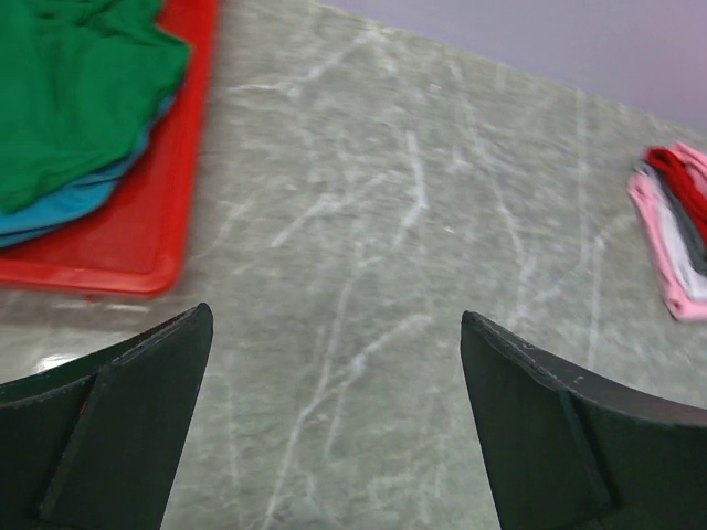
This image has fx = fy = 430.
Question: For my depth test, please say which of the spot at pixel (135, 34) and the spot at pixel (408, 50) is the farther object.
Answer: the spot at pixel (408, 50)

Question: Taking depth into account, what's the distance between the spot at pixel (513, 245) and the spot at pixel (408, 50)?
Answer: 28.7 centimetres

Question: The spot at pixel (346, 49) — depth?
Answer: 51.9 centimetres

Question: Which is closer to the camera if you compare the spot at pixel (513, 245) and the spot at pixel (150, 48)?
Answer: the spot at pixel (150, 48)

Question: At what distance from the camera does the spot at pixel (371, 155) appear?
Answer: 47.5 centimetres

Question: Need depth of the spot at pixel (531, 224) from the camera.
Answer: 52.5 centimetres

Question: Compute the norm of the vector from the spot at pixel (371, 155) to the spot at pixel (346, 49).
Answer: 15.0 centimetres

